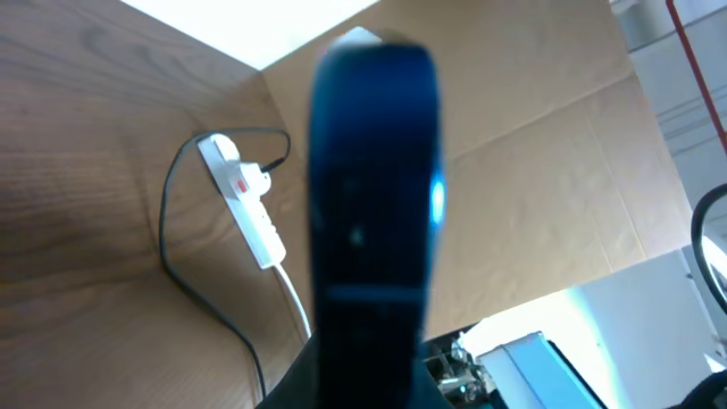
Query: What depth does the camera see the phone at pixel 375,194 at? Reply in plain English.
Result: It's about 53 mm away.
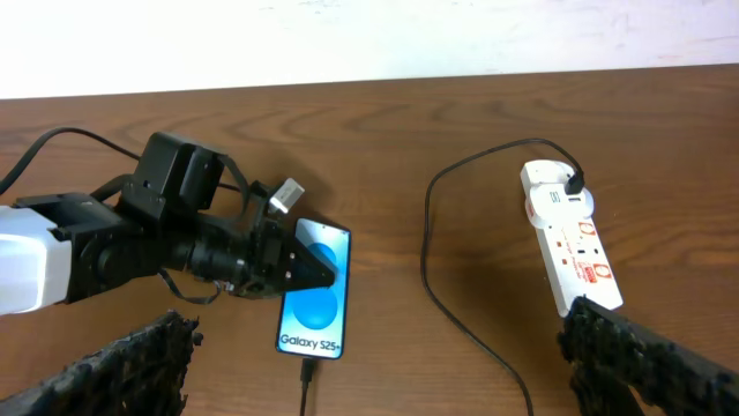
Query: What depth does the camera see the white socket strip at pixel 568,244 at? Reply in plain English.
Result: It's about 437 mm away.
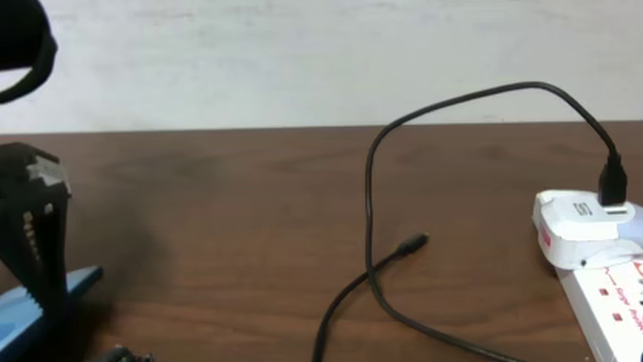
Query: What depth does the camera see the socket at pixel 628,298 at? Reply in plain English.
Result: It's about 285 mm away.
